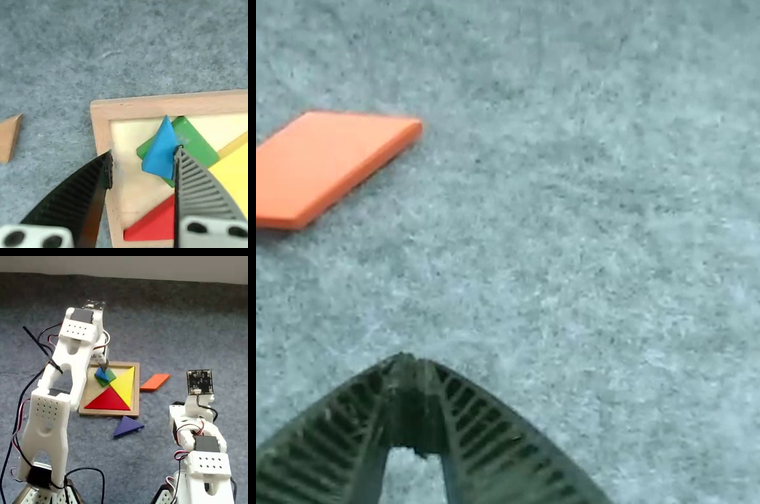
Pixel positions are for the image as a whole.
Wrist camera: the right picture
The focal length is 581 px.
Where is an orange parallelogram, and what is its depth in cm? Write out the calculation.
Pixel: (297, 165)
Edge pixels: (274, 135), (326, 210)
Span in pixels = sqrt((326 - 274)^2 + (210 - 135)^2) = 91 px
True span: about 2.7 cm
Depth = focal length * true span / span in pixels = 581 * 2.7 / 91 = 17.2 cm
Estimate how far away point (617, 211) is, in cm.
17.9
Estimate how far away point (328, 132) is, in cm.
17.2
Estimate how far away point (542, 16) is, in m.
0.198
